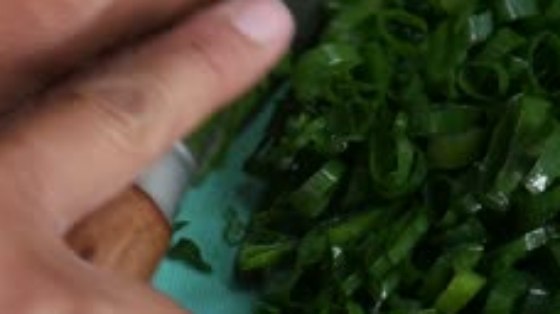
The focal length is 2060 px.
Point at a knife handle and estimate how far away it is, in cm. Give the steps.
Position in the image: (136, 219)
Endpoints: (97, 266), (192, 155)
Size in the image = sqrt((192 - 97)^2 + (266 - 155)^2) = 146 px
Physical size ≈ 2.7 cm
Distance = focal length * physical size / size in the image = 2060 * 2.7 / 146 = 38.1 cm
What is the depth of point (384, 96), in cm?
47.9
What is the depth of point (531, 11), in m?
0.485
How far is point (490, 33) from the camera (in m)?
0.485
